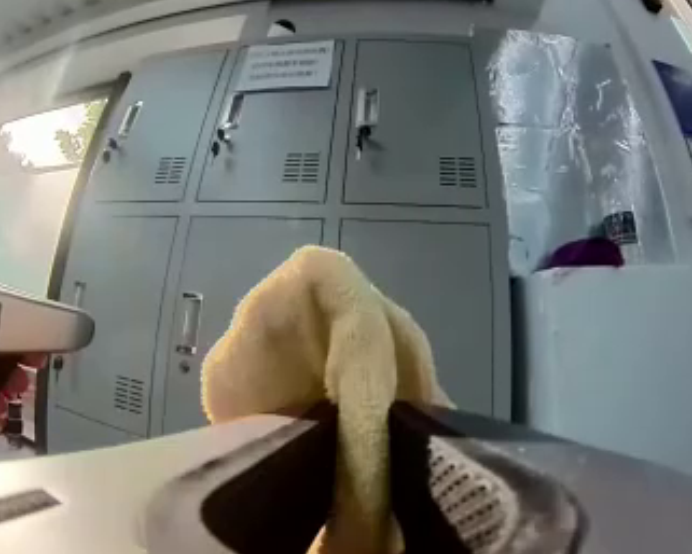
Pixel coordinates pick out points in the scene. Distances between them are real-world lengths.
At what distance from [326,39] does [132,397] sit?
846 millimetres

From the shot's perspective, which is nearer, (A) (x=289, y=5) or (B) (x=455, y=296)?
(B) (x=455, y=296)

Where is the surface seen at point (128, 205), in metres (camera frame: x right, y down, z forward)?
(-0.456, -0.137, 0.606)

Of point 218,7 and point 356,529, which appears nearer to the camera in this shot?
point 356,529

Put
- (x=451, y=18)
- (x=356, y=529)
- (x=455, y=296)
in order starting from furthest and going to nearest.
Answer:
(x=451, y=18), (x=455, y=296), (x=356, y=529)

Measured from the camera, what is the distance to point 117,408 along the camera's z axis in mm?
532

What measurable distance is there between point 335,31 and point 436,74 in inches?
33.94

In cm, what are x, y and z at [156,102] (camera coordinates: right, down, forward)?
(-46.2, -40.2, 65.6)

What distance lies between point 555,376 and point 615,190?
0.457 metres

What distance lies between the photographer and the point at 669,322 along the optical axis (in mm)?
380

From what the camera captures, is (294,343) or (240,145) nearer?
(294,343)

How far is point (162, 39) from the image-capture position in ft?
4.292

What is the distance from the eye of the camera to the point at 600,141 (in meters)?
0.578

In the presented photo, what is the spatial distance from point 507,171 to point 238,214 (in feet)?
1.757

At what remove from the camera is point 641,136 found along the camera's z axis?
567mm

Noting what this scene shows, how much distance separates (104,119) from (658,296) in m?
2.301

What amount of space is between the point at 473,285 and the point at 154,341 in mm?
560

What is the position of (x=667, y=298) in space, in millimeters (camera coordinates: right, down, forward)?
(509, 51, 386)

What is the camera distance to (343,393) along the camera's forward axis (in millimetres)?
105

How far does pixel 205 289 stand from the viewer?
55.4 cm

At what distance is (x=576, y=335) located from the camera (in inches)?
15.91

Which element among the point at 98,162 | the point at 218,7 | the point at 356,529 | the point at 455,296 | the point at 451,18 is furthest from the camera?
the point at 218,7

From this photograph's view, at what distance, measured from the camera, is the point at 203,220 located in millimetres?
580
